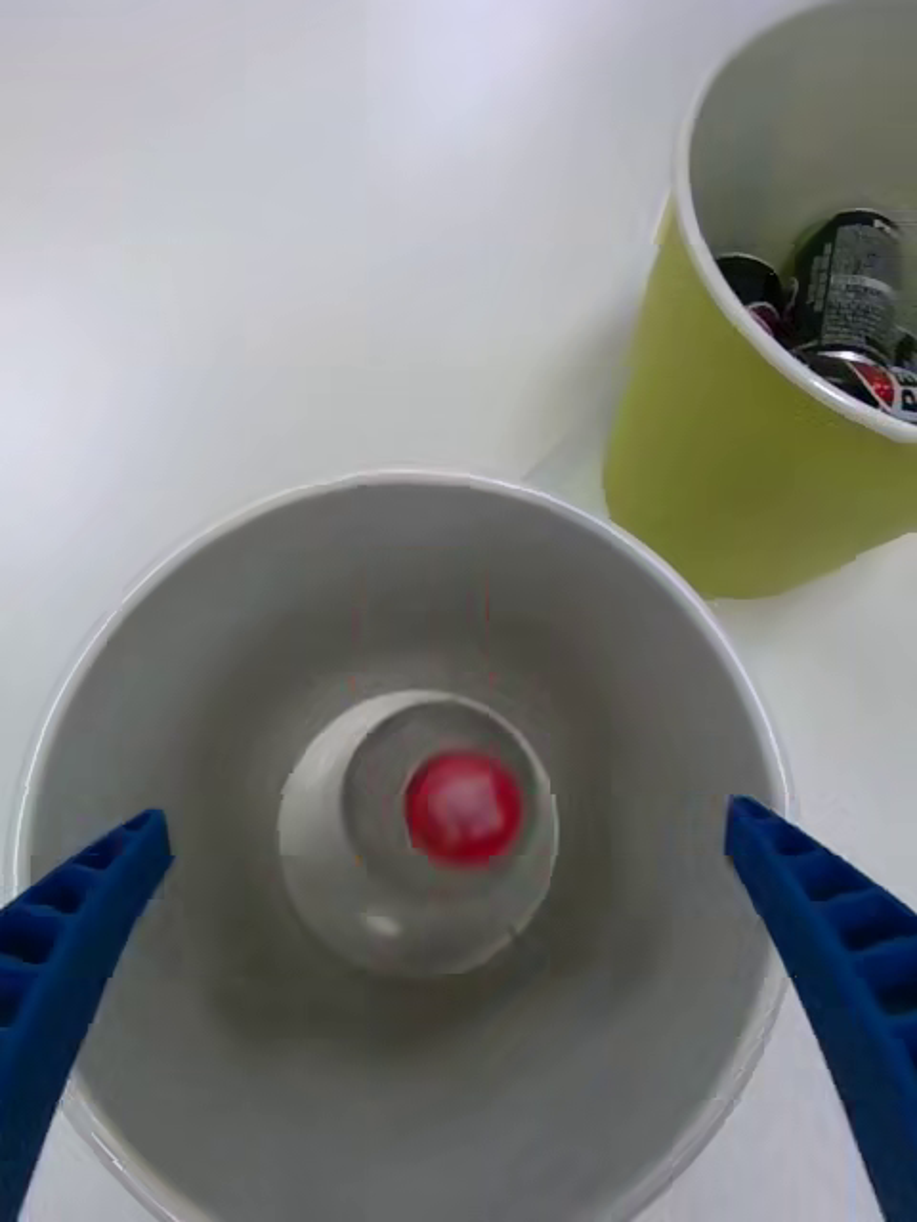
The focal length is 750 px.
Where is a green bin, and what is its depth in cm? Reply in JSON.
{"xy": [736, 476], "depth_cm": 30.3}
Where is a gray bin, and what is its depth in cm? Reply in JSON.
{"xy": [190, 669], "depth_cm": 25.8}
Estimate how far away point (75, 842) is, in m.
0.216
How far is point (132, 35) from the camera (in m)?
0.553
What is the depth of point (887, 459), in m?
0.247
